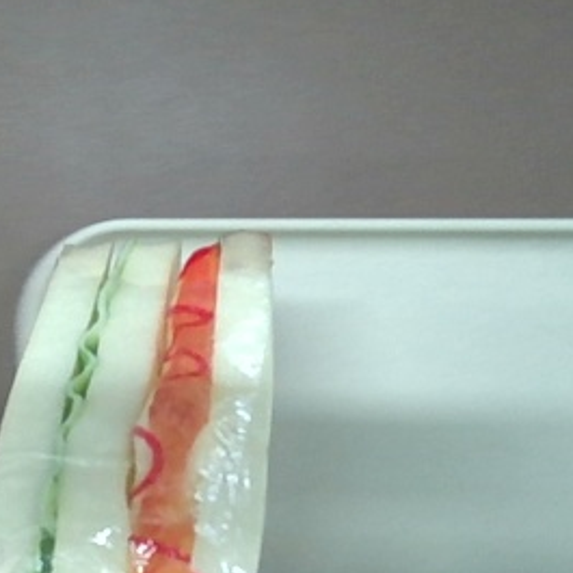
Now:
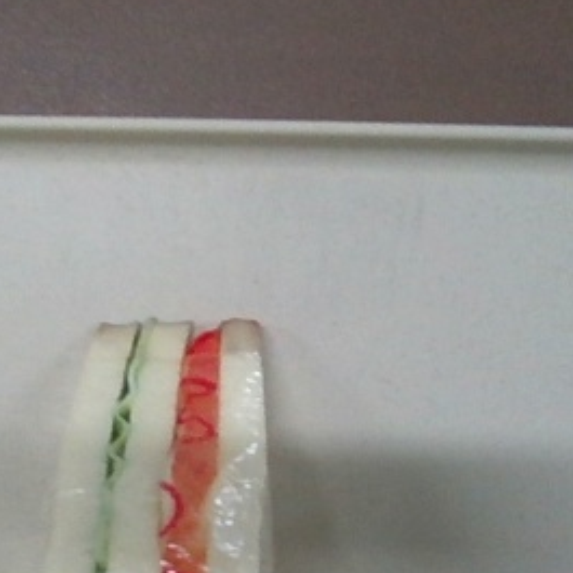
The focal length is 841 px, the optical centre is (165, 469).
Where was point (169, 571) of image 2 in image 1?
moved
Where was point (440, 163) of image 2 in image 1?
out of view
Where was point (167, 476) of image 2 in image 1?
moved
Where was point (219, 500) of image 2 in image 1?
moved
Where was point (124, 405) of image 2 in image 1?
moved
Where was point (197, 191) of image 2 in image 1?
[565, 277]
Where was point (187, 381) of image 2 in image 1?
moved
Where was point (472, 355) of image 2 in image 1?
out of view
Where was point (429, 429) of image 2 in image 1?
out of view
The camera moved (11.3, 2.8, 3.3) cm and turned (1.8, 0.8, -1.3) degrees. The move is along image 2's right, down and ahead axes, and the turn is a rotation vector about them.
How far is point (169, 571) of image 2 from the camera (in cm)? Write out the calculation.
Match in image 1: it moved, so can't triangulate
Estimated depth ≈ 18.0 cm
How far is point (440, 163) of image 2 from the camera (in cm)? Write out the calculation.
Match in image 1: out of view, so can't triangulate
Estimated depth ≈ 22.5 cm
